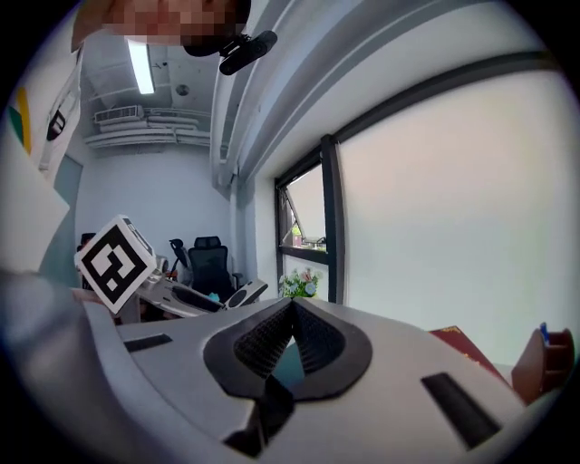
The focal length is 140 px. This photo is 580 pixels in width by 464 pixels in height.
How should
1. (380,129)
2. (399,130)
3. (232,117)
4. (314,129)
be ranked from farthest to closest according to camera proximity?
(232,117)
(314,129)
(380,129)
(399,130)

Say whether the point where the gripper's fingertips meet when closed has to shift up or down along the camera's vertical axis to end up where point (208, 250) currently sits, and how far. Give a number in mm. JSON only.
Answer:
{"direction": "down", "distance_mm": 209}

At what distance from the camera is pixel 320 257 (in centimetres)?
101.9

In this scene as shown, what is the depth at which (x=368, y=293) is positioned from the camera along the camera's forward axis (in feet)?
2.380

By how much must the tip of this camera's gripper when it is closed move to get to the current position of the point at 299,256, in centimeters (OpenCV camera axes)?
(7.8, 20.2, 119.1)

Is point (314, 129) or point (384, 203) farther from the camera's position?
point (314, 129)

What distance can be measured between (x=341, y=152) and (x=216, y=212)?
2156mm

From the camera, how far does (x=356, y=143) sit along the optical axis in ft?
2.530

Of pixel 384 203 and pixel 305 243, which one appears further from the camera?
pixel 305 243

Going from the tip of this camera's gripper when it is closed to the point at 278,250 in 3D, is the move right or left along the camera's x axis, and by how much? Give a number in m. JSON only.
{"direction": "left", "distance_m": 0.156}

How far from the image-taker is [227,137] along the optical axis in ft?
6.584

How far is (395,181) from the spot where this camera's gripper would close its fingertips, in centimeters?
79.2

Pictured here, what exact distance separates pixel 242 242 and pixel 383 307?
6.623 ft

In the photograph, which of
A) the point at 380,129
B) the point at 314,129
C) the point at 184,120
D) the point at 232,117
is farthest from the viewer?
the point at 232,117

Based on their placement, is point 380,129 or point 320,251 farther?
point 320,251

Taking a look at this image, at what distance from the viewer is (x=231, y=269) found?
2079mm

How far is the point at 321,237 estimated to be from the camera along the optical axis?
135.0 centimetres

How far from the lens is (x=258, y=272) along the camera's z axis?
152.9 cm

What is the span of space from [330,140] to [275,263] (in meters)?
1.390

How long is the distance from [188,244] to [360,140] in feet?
8.516

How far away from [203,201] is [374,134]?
2.492 metres

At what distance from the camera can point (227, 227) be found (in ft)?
7.554

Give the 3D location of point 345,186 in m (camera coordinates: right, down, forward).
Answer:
(0.365, -0.302, 0.876)

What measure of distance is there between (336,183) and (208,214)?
2.152m

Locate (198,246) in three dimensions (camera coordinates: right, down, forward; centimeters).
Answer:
(-120.5, 20.1, 154.9)

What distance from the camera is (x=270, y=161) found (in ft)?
4.051

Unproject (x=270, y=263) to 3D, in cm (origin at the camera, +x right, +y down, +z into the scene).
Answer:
(-25.9, 39.5, 160.6)
